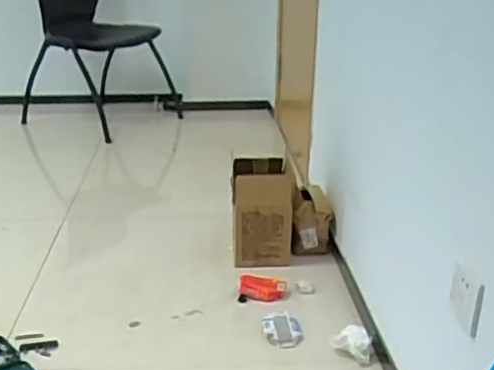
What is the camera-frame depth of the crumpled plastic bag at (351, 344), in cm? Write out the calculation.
Edges: (330, 344), (371, 344)
Physical size across the line of sight ≈ 8.4 cm
Size in the image = 371 - 330 = 41 px
Focal length ≈ 650 px
Distance = focal length * physical size / size in the image = 650 * 8.4 / 41 = 133.2 cm
